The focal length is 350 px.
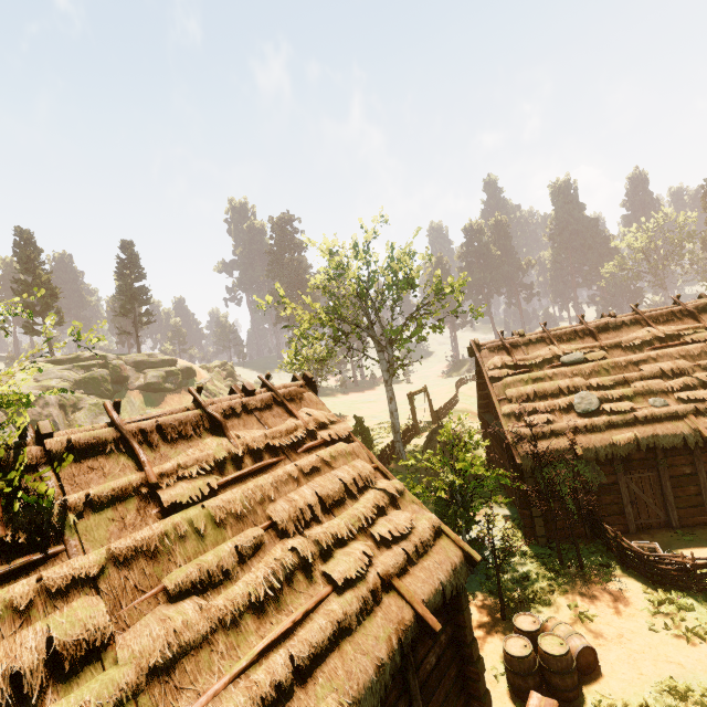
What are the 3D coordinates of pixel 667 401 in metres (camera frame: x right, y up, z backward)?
(11.78, -1.80, -13.25)

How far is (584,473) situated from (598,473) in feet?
1.60

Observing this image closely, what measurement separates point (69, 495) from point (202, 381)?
4547cm

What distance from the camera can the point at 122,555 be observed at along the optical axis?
5191mm

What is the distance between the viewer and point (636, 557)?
10.6 metres

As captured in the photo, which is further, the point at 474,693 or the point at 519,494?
the point at 519,494

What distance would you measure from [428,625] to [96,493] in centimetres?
600

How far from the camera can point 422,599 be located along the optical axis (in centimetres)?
650

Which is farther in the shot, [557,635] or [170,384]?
[170,384]

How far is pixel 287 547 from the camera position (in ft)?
20.7

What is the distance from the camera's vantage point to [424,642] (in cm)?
695

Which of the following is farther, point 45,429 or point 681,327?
point 681,327

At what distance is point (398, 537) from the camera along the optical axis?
746 cm

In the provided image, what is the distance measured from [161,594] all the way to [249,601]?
1.25 metres

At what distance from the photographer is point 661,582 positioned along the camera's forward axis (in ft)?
32.8

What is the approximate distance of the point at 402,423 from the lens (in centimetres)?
3669

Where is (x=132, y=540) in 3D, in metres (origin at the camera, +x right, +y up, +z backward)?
(-3.37, -2.85, -5.38)

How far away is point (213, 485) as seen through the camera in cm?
669

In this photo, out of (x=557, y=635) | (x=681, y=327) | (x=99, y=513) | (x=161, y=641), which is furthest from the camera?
(x=681, y=327)

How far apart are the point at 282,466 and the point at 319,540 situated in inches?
75.2

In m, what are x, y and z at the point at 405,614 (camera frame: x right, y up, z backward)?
(0.92, -4.56, -6.18)

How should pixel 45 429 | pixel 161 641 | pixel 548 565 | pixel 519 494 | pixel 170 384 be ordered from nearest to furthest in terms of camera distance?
pixel 161 641 → pixel 45 429 → pixel 548 565 → pixel 519 494 → pixel 170 384

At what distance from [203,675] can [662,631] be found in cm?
1094
